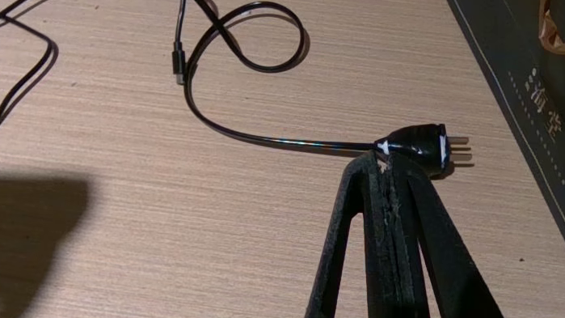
Give me the depth of the spot at pixel (529, 2). Give it in inches. A rough figure will do.
Answer: 12 inches
Give the depth of the spot at pixel (61, 99) relative to the camera. Give it in inches. A rough figure will do.
Answer: 14 inches
Tell me if the spot at pixel (61, 31) is beyond 9.1 inches from the camera. True or false?
Answer: true
